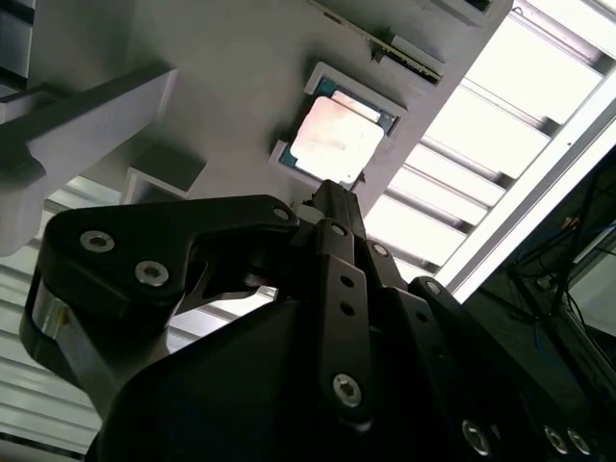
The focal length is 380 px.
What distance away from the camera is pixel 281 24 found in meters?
0.197

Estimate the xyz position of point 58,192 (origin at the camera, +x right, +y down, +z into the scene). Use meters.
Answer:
(-0.173, -0.026, 0.263)

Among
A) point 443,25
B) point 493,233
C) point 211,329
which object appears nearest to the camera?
point 443,25

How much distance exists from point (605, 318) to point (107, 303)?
5.124 feet

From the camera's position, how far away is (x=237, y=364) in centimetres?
6.7

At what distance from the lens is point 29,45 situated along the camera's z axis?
0.213 meters

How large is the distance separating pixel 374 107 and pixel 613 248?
1.218m

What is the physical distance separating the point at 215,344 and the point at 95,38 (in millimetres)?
209

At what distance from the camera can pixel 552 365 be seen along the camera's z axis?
154.6cm

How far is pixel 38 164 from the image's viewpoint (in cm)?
10.6

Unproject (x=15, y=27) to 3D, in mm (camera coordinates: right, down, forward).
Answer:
(-160, -111, 208)

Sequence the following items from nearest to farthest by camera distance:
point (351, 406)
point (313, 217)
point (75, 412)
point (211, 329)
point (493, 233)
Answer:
point (351, 406) < point (313, 217) < point (493, 233) < point (211, 329) < point (75, 412)

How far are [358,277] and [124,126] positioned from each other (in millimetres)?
141

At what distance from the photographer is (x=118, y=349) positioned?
0.224 feet

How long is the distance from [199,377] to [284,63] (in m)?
0.185

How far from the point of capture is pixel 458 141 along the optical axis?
0.766ft

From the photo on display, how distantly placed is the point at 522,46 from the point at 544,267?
4.022 feet

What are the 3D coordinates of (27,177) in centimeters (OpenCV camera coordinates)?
(-7.5, -1.4, 10.1)

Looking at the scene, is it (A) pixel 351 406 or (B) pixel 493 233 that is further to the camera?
(B) pixel 493 233

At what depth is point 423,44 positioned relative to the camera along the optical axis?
0.653 feet

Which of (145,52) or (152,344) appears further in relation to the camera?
(145,52)

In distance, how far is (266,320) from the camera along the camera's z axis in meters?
0.080

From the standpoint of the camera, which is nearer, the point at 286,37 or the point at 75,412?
the point at 286,37
